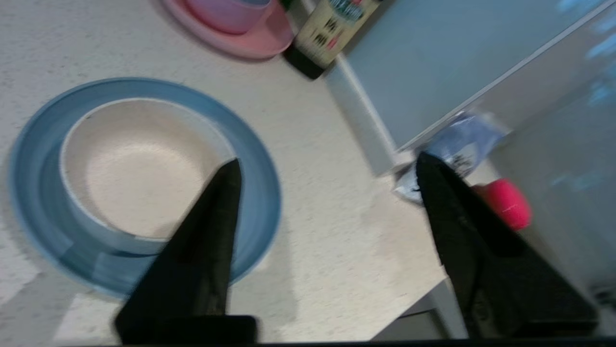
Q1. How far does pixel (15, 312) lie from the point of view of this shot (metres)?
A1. 0.182 metres from the camera.

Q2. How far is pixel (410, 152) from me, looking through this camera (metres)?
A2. Its depth is about 0.459 metres.

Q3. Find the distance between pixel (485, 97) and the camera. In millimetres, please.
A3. It's roughly 371 millimetres from the lens.

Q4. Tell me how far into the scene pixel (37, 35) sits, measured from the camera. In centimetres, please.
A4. 27.4 centimetres, roughly.

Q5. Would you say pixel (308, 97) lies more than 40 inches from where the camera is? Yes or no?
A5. No

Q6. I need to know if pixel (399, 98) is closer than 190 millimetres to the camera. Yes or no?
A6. No

